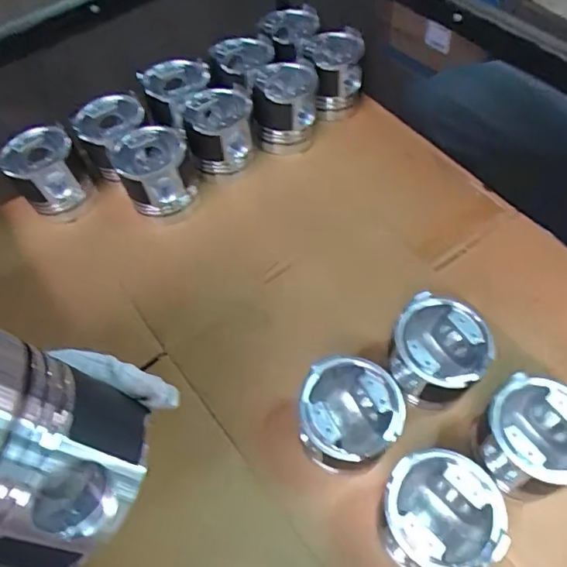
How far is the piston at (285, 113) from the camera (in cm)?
79.7
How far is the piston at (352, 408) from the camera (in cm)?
52.5
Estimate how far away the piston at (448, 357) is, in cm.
56.2
